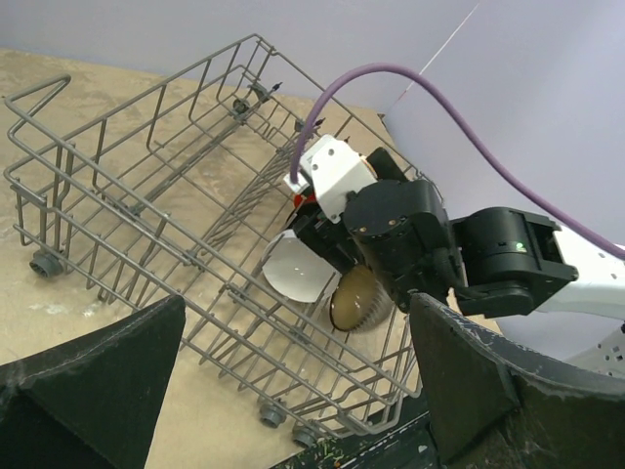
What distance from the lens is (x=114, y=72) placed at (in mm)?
672

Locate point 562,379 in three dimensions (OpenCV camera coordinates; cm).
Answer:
(4.3, 2.5, 6.5)

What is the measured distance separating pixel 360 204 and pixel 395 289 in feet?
0.258

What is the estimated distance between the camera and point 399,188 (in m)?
0.289

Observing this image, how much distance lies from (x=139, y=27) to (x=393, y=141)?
714 millimetres

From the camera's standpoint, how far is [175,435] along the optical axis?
1.432 feet

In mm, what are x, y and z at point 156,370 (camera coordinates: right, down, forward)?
(-52, 43, 121)

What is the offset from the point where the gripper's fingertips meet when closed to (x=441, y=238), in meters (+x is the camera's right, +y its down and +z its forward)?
(0.100, -0.024, 0.133)

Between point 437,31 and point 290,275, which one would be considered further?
point 437,31

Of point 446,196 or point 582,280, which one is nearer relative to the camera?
point 582,280

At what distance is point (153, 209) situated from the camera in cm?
30.2

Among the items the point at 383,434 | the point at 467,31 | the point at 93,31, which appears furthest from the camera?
the point at 467,31

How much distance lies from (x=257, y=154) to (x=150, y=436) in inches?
26.42

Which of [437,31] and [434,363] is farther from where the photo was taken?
[437,31]

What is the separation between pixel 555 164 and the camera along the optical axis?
2.550 feet

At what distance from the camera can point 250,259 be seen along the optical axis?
2.009ft

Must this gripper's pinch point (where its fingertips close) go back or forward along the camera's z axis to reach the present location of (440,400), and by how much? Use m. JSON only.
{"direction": "back", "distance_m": 0.037}

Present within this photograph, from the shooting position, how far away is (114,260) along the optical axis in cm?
50.3

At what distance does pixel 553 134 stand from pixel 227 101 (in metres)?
0.678

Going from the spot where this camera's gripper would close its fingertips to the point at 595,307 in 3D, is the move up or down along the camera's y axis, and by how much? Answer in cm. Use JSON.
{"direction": "down", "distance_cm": 3.4}

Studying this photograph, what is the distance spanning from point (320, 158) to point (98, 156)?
0.300 m

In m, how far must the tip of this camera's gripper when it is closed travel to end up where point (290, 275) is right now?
0.430

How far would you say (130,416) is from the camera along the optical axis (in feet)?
0.341

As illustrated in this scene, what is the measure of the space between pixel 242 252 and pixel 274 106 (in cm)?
40.4

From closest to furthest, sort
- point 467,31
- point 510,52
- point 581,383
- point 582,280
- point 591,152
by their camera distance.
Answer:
point 581,383 → point 582,280 → point 591,152 → point 510,52 → point 467,31

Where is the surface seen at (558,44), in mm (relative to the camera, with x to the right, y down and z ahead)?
(488, -392, 761)

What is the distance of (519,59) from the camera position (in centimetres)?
82.3
